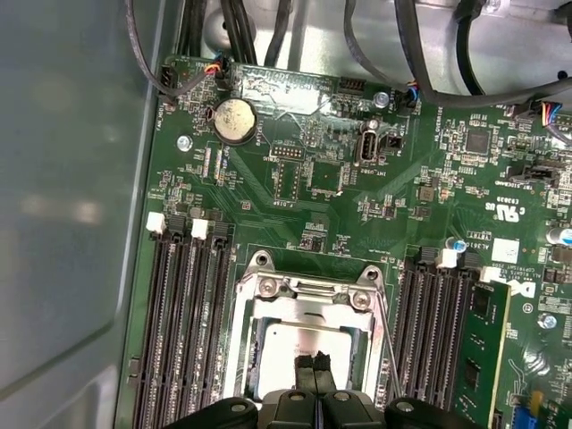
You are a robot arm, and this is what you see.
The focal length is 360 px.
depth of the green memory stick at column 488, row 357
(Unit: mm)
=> Measured from the camera, the green memory stick at column 488, row 357 is 152 millimetres away.
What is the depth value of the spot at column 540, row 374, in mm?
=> Seen from the camera, the spot at column 540, row 374 lies at a depth of 180 millimetres.
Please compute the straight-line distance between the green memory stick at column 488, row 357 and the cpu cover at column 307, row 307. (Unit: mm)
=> The direct distance between the green memory stick at column 488, row 357 and the cpu cover at column 307, row 307 works out to 82 millimetres.
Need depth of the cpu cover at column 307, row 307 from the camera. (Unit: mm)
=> The distance between the camera and the cpu cover at column 307, row 307 comes out to 171 millimetres.
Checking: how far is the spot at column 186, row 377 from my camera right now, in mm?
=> The range from the camera to the spot at column 186, row 377 is 176 millimetres.
